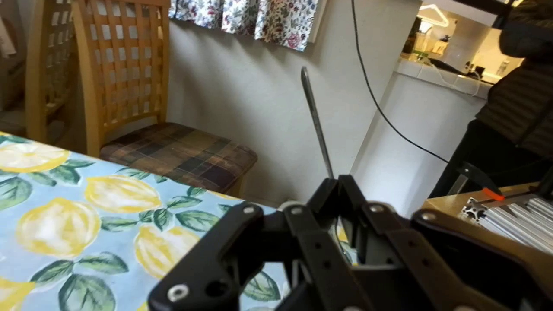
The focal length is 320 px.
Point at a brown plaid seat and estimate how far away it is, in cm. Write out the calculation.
Position in the image: (182, 155)
Edges: (122, 135), (246, 173)
Span in pixels = √((246 - 122)² + (173 - 135)²) = 130 px
Physical span ≈ 45.0 cm
Depth = focal length × physical span / span in pixels = 320 × 45.0 / 130 = 110.8 cm
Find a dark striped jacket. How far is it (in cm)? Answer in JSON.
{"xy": [525, 93], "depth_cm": 97.4}
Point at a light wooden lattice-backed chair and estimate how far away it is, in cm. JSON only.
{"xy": [163, 77], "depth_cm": 120.3}
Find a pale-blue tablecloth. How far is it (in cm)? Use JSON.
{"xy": [123, 241], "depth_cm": 31.7}
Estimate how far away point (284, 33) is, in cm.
112.7
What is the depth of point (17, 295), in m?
0.246
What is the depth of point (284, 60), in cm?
125.2
